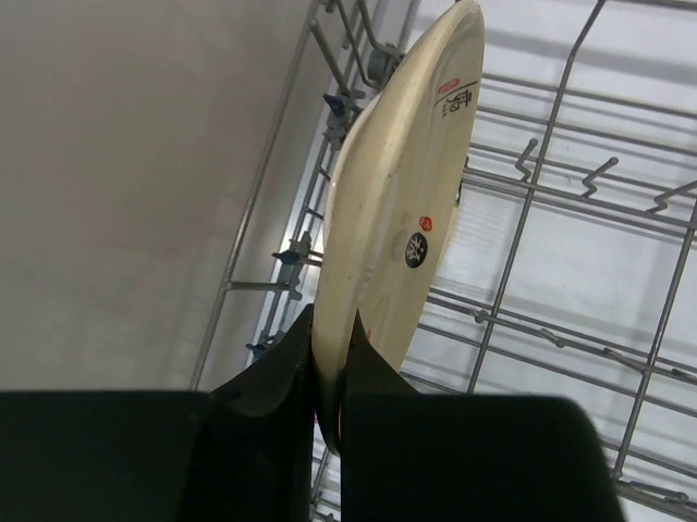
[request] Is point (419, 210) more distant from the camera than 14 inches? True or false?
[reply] False.
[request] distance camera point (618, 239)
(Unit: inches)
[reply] 12.7 inches.
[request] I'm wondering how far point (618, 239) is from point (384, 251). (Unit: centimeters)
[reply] 23.8 centimeters.
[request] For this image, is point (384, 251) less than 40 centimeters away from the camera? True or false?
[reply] True.
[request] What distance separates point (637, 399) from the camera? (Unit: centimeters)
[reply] 30.8 centimeters.
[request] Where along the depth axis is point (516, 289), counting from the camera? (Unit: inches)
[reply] 13.1 inches.
